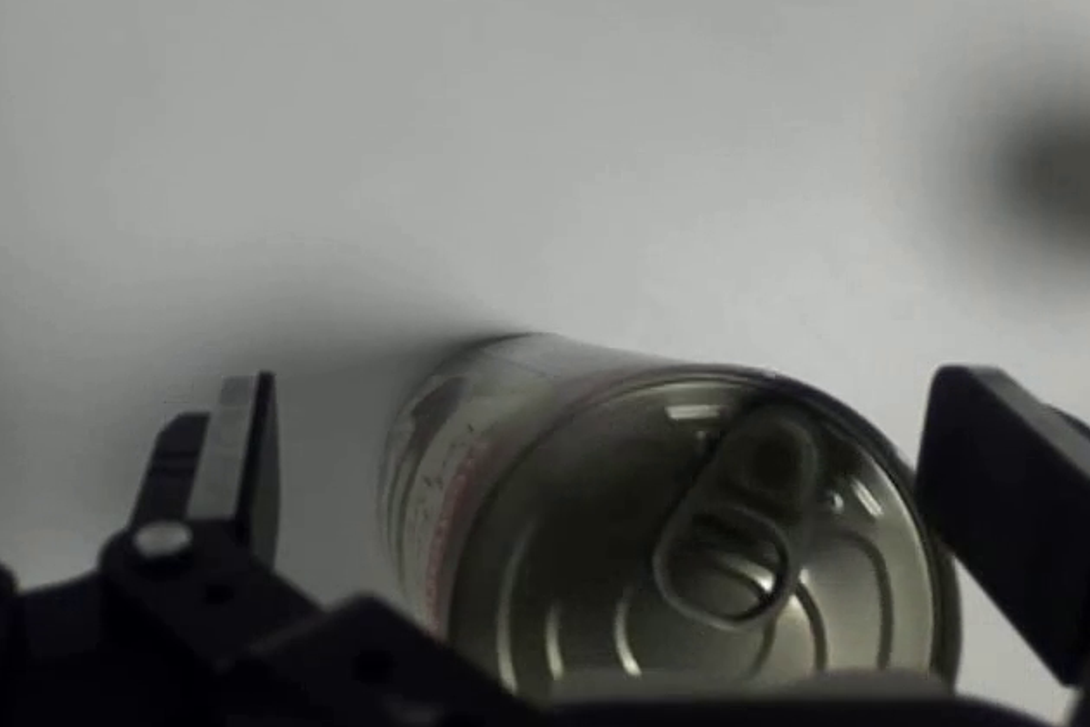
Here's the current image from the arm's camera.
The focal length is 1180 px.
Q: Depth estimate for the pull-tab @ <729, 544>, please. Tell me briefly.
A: Its depth is about 16.7 cm.
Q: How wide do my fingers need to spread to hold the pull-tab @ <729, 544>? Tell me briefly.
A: 1.8 cm, roughly.
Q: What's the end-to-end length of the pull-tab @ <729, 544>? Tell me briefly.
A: Around 3.2 cm, longest side.
